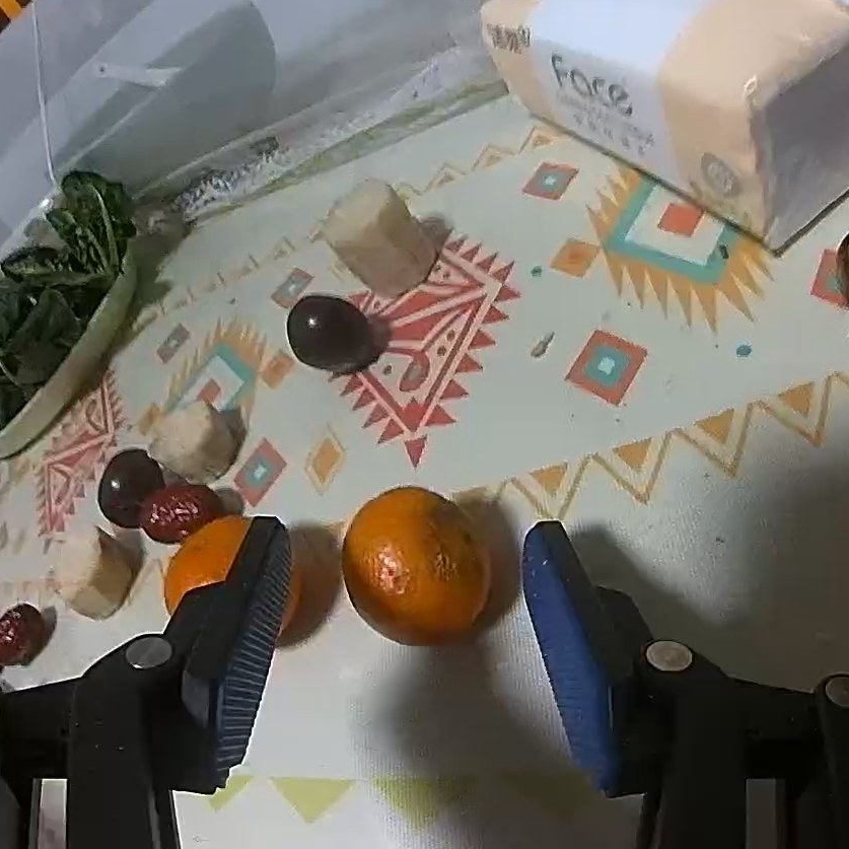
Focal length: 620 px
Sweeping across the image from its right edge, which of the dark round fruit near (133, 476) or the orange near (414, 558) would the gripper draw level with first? The orange
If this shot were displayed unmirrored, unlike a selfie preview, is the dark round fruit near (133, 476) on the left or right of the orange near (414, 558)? Left
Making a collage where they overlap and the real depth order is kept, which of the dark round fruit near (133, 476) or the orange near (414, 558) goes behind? The dark round fruit
